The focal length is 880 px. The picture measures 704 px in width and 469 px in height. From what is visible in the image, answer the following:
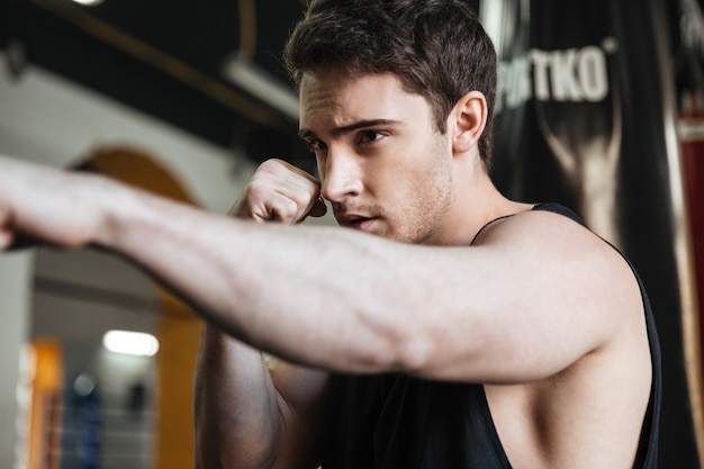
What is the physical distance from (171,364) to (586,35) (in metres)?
5.11

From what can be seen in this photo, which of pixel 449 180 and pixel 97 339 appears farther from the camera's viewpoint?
pixel 97 339

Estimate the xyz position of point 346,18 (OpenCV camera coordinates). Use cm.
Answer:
(-1, -37, 150)

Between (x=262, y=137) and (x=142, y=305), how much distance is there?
6.66 ft

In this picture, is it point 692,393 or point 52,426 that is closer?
point 692,393

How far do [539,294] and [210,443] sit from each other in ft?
2.68

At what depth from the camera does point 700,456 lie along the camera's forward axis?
218cm

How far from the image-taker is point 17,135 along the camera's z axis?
5.17 meters

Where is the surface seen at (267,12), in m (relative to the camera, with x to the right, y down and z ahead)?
(-0.45, -1.17, 4.66)

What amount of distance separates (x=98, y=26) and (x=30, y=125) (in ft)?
2.37

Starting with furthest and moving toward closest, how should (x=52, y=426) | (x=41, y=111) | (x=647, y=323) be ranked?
(x=52, y=426)
(x=41, y=111)
(x=647, y=323)

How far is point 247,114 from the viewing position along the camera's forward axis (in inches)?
263

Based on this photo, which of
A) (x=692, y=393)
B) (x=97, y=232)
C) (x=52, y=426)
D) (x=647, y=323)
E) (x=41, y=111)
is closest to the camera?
(x=97, y=232)

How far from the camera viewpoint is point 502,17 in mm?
2582

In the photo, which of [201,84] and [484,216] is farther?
[201,84]

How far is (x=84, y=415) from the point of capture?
11.9 metres

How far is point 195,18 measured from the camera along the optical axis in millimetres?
5090

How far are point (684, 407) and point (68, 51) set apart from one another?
4383mm

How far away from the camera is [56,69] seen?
551 cm

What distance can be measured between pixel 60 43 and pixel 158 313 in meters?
2.60

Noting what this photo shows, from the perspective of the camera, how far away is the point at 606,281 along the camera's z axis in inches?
47.7

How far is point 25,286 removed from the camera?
17.1 ft

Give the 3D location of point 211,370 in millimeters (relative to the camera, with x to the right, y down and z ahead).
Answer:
(-254, 247, 1606)
